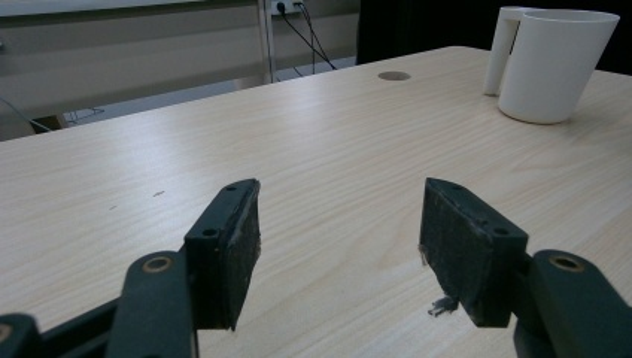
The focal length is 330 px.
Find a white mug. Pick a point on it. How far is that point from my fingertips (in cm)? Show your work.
Where the fingertips would meet: pixel (343, 200), depth: about 11.4 cm
White mug: pixel (561, 38), depth: about 28.3 cm
Forward = object depth - fingertip depth = 28.3 - 11.4 = 16.9 cm
Right of the fingertips: about 20.7 cm
Down from the fingertips: about -13.2 cm
Total distance = sqrt(forward^2 + right^2 + down^2) = sqrt(16.9^2 + 20.7^2 + (-13.2)^2) = 29.8 cm
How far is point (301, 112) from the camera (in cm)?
37.6
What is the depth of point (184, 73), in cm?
143.7
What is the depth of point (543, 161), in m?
0.271
